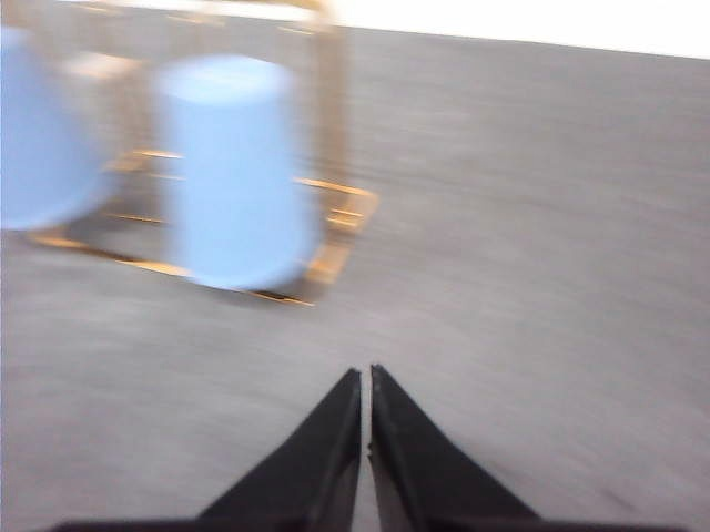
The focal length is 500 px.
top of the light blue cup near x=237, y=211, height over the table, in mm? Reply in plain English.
It reaches 144 mm.
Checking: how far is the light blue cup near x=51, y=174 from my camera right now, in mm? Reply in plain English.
319 mm from the camera.
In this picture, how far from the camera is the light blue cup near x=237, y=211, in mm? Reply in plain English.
260 mm from the camera.
